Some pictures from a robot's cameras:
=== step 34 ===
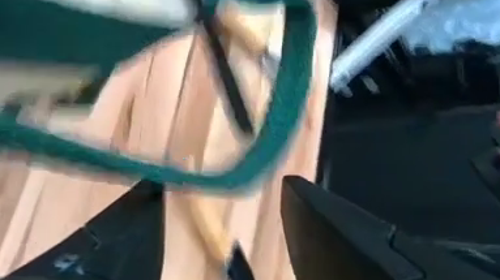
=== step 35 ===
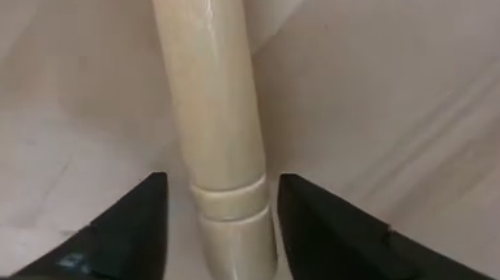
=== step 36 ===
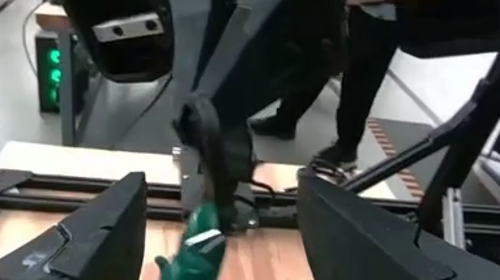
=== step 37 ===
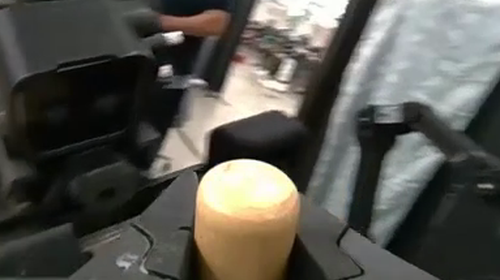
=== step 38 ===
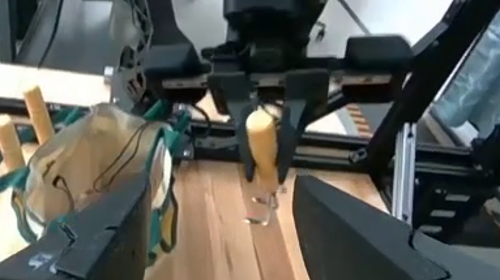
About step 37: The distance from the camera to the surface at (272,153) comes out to 19.0 centimeters.
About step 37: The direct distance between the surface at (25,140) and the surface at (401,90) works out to 227.8 centimeters.
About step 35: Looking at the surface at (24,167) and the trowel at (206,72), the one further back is the surface at (24,167).
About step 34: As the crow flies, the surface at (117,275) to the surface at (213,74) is 30.8 centimeters.
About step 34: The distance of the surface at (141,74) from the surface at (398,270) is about 25.5 centimeters.
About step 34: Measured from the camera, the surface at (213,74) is 35.9 centimeters away.
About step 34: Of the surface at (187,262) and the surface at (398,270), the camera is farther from the surface at (187,262).
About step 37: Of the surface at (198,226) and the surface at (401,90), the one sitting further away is the surface at (401,90).
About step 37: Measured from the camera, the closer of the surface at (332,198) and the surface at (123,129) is the surface at (123,129).
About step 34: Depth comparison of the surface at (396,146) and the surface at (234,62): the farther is the surface at (396,146).
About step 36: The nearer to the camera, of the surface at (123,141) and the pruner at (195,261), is the pruner at (195,261).
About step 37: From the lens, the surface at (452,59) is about 207.6 centimeters away.
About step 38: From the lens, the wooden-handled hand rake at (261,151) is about 27.7 centimeters away.
